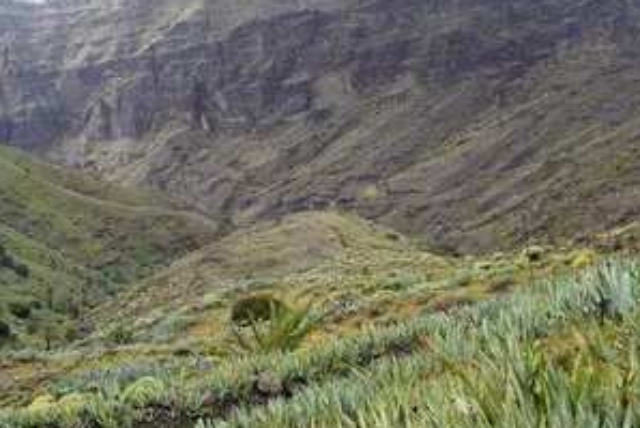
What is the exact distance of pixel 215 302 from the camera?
82.3 feet

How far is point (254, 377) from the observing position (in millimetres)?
8525

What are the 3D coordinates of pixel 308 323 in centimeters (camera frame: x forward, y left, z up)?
(1381, 22, -198)

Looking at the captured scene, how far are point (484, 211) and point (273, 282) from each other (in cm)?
5157

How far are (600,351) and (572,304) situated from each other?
2467mm

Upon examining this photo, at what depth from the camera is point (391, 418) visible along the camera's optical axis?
163 inches

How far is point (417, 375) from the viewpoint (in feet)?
19.9

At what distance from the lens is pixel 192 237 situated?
7506 centimetres

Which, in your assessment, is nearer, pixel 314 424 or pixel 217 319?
pixel 314 424

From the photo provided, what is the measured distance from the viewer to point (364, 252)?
1715 inches

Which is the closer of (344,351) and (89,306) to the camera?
(344,351)

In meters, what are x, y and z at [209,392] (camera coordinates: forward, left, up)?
(8.25, 1.21, -1.95)

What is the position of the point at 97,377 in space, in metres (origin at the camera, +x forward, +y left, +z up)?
(11.47, 3.40, -2.50)

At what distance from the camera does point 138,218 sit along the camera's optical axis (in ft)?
253

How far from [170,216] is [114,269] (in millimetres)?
13859

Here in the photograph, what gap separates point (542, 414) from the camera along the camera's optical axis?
3.39 m

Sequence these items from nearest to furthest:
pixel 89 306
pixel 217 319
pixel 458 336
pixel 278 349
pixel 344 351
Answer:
pixel 458 336 < pixel 344 351 < pixel 278 349 < pixel 217 319 < pixel 89 306

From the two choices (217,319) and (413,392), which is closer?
(413,392)

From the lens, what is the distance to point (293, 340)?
11.7 metres

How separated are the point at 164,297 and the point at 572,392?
36.7 meters

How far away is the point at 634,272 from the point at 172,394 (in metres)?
4.80

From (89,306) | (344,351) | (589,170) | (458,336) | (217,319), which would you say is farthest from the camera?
(589,170)

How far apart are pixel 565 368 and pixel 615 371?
769 mm
